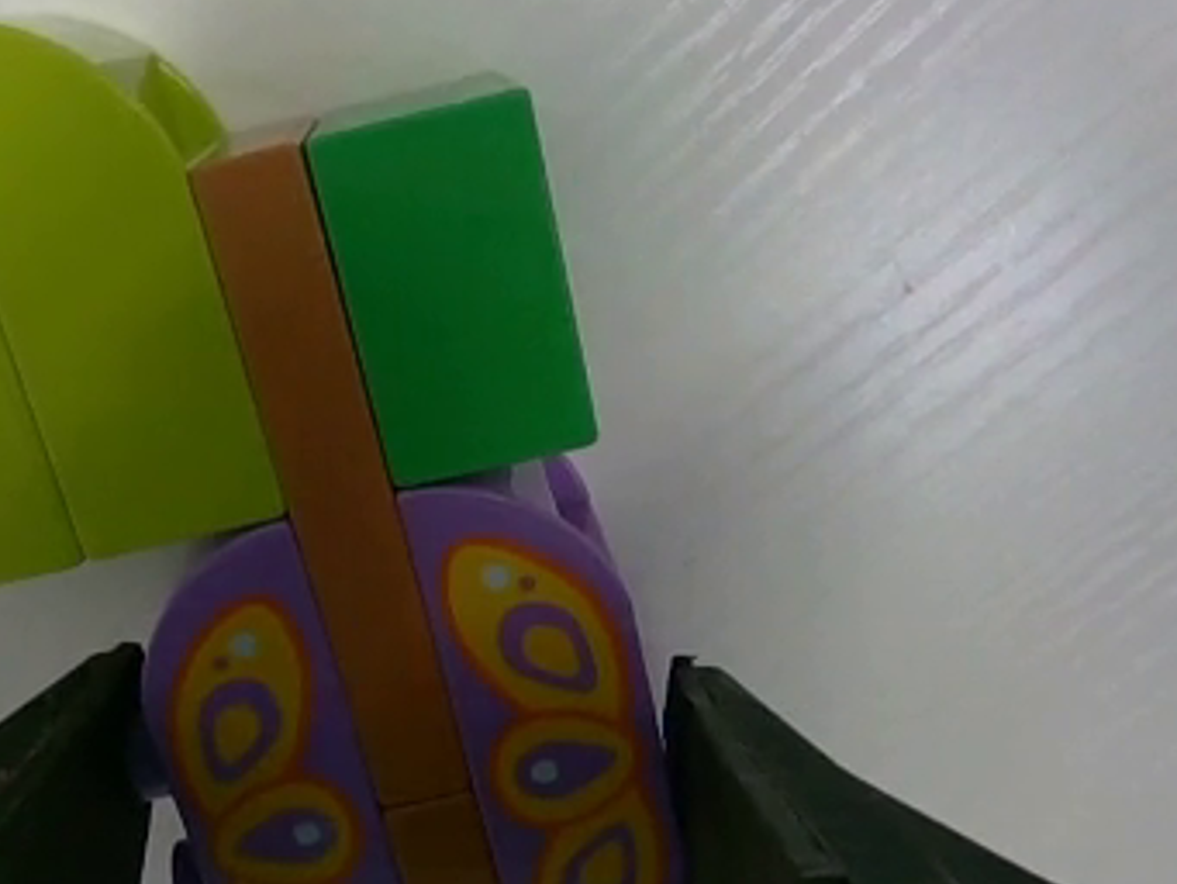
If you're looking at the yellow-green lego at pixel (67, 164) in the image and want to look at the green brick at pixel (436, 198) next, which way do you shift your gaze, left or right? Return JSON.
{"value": "right"}
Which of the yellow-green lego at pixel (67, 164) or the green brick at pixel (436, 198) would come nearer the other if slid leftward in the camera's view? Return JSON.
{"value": "the green brick"}
